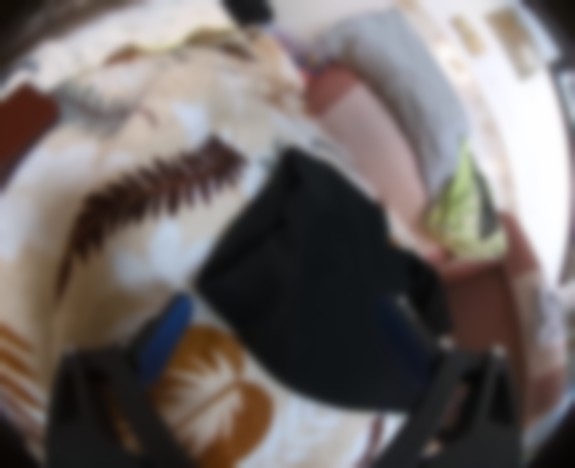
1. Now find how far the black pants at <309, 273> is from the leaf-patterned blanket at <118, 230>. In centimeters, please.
About 16.3 cm, straight-line.
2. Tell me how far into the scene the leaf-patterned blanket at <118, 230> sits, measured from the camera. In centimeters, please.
The leaf-patterned blanket at <118, 230> sits about 9.9 cm away.
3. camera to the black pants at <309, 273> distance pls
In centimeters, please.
Roughly 20.5 cm.
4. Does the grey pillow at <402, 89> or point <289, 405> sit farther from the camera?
That's the grey pillow at <402, 89>.
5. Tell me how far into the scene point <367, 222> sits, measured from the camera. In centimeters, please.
Roughly 29.7 cm.
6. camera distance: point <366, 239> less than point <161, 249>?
no
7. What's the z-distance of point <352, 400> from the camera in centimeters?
The camera is 17.7 cm from point <352, 400>.
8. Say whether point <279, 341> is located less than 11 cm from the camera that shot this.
no
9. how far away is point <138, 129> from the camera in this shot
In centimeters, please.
Somewhere near 11.0 cm.
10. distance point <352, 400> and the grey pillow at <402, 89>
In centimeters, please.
Just about 64.8 cm.
